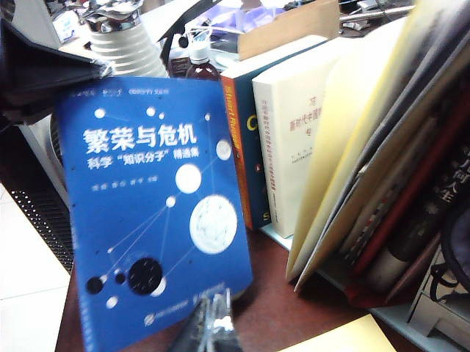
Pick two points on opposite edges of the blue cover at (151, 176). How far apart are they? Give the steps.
Real span ≈ 22.4 cm
Edge pixels: (140, 78), (169, 324)
Span in the image = √((169 - 140)² + (324 - 78)²) = 248 px
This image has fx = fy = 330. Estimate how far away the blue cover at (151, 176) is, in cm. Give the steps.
Distance from the camera = focal length × real span / span in the image = 330 × 22.4 / 248 = 29.8 cm
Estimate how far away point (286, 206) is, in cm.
39.2
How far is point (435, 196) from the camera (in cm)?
24.3
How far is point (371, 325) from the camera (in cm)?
33.8
